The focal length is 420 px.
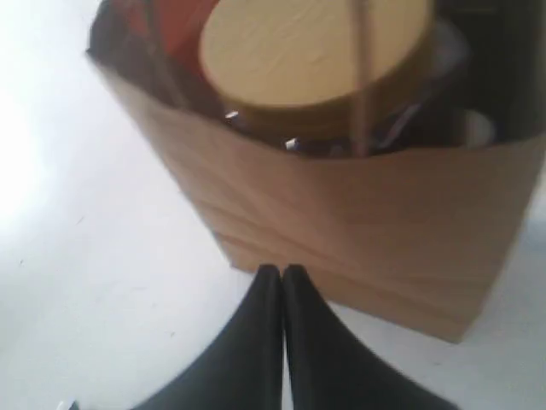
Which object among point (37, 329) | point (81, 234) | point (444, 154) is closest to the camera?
point (444, 154)

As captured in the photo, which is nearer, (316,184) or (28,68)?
(316,184)

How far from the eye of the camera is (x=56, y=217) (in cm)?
47.4

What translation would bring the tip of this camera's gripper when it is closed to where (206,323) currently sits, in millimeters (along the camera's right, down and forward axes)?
(-58, 91, 261)

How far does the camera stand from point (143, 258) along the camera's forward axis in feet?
1.409

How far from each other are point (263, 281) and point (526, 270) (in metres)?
0.363

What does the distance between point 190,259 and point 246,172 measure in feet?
0.861

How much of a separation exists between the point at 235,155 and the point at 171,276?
272mm

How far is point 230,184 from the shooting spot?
0.206 m

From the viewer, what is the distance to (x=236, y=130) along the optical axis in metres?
0.160

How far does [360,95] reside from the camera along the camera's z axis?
0.476 feet

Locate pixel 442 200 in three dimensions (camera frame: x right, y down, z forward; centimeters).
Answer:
(6.5, 0.5, 16.1)

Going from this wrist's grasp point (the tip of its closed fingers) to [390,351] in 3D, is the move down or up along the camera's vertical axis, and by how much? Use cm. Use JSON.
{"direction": "down", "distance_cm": 10.4}

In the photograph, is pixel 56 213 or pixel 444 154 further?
pixel 56 213

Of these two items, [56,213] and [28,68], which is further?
[28,68]

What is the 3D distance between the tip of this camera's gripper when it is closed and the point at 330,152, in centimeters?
6.1

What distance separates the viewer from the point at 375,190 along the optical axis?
0.533 feet

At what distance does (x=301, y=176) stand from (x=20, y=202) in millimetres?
445

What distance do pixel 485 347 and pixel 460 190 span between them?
10.00 inches

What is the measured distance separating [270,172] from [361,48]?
0.193ft

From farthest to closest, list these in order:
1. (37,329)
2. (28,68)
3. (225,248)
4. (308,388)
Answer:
(28,68) > (37,329) > (225,248) > (308,388)

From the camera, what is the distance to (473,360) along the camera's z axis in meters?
0.341

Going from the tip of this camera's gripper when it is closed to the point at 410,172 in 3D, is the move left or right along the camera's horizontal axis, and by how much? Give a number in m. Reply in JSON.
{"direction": "right", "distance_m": 0.050}

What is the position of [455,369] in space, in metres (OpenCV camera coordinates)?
(0.146, 0.145, 0.339)

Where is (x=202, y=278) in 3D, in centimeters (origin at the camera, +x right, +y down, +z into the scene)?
(-6.7, 8.8, 40.9)

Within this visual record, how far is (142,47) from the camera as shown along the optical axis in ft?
0.673

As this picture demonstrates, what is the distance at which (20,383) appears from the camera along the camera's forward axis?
36.6 cm
